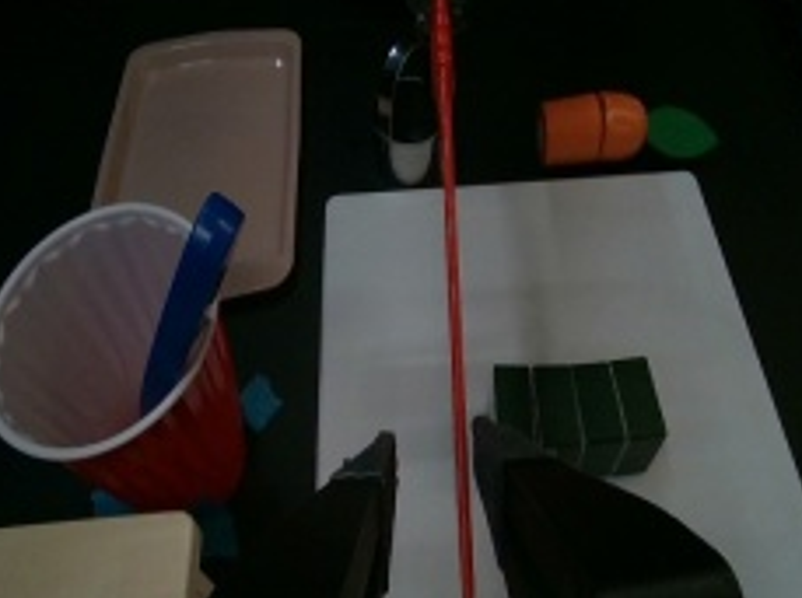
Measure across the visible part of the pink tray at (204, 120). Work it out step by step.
Real size: about 15.2 cm
Edge pixels: (102, 155), (294, 164)
Apparent size = sqrt((294 - 102)^2 + (164 - 155)^2) = 192 px
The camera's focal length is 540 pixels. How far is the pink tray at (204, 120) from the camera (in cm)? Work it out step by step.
Depth = focal length * real size / apparent size = 540 * 15.2 / 192 = 42.8 cm
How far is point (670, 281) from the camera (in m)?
0.382
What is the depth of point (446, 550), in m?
0.309
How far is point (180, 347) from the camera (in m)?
0.215
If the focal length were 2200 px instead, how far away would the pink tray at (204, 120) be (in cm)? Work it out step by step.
Depth = focal length * real size / apparent size = 2200 * 15.2 / 192 = 174.2 cm
